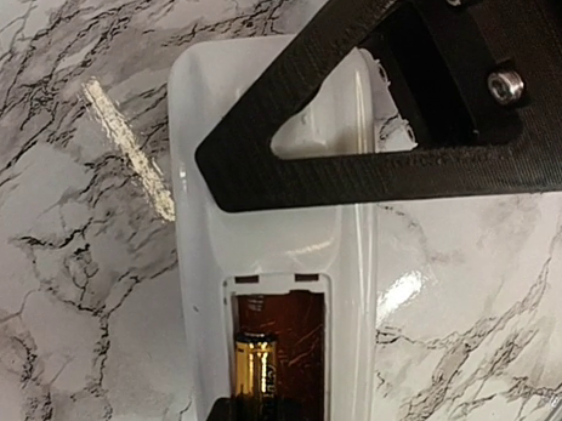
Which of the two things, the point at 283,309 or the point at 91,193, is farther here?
the point at 91,193

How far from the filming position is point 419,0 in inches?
3.01

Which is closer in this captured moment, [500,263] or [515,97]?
[515,97]

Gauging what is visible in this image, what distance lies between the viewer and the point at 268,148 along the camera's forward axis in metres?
0.080

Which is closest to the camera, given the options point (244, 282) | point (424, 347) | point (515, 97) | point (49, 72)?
point (515, 97)

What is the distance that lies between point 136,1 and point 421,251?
0.170 m

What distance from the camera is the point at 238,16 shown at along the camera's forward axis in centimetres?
16.7

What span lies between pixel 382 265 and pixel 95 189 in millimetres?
123

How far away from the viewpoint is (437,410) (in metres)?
0.175

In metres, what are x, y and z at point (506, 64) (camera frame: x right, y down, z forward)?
(0.043, -0.027, 0.067)

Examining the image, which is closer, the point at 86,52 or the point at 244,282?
the point at 244,282

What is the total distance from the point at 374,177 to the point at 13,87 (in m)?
0.152

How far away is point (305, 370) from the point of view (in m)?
0.100

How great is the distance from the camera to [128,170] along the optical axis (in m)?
0.151

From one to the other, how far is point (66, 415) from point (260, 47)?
0.505ft

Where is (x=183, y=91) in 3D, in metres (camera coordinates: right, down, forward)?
(-0.022, -0.027, 0.089)

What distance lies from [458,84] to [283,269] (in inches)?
2.20

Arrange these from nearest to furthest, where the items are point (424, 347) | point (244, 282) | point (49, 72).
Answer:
point (244, 282)
point (49, 72)
point (424, 347)

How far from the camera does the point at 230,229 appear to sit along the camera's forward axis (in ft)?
0.294

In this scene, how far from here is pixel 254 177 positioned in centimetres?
8.1

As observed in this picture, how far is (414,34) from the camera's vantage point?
101 mm

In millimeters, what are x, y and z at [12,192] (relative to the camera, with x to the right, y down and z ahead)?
(-107, -7, 139)
